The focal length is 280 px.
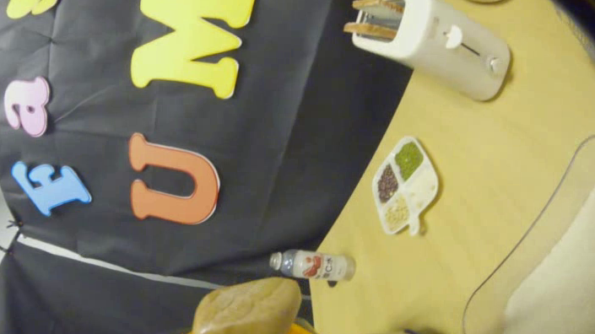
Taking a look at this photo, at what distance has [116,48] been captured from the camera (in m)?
0.541

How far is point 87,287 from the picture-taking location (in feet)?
2.408

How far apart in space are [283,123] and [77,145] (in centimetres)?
62.3

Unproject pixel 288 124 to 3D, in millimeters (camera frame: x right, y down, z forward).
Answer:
(-20, -120, 671)

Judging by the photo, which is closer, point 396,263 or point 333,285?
point 396,263

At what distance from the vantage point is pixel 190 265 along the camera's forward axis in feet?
2.550

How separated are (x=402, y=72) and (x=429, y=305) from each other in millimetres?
569

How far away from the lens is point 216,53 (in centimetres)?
58.5

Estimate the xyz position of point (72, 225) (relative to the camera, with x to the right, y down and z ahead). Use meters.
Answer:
(-0.773, 0.202, 0.688)

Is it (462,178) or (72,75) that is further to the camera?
(72,75)

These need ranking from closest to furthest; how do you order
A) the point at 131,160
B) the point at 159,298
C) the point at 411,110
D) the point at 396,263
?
the point at 396,263 → the point at 411,110 → the point at 131,160 → the point at 159,298

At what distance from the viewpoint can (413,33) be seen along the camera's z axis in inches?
10.49

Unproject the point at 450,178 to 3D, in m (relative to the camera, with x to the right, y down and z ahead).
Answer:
(0.243, 0.009, 0.383)

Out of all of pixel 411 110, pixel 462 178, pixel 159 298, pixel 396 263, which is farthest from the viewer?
pixel 159 298

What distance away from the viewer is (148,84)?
60.5cm

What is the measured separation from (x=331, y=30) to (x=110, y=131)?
65.5 cm

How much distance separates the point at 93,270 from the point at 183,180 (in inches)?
22.62

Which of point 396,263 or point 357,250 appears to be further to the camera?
point 357,250

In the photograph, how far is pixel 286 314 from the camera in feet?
0.237

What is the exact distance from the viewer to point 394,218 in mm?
477

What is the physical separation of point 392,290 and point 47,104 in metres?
1.073

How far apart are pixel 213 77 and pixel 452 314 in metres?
0.705

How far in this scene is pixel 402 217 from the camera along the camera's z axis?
45.6 centimetres
